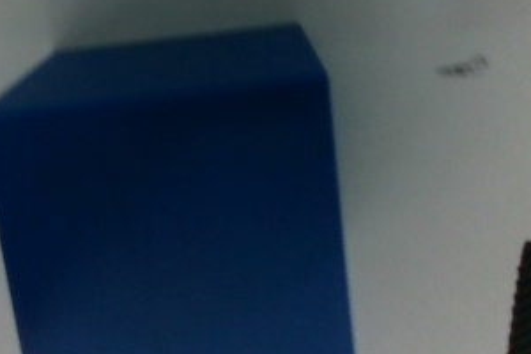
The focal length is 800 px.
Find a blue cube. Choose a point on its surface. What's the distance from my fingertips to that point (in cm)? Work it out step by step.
Where the fingertips would meet: pixel (257, 343), depth ≈ 11.9 cm
Blue cube: pixel (169, 230), depth ≈ 12.3 cm
Ahead = object depth − fingertip depth = 12.3 − 11.9 = 0.4 cm
Right of the fingertips ≈ -1.3 cm
Down from the fingertips ≈ -1.6 cm
Straight-line distance = √(ahead² + right² + down²) = √(0.4² + (-1.3)² + (-1.6)²) = 2.1 cm
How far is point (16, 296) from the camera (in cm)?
12.6
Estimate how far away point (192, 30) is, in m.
0.158
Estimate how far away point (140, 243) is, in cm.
12.3
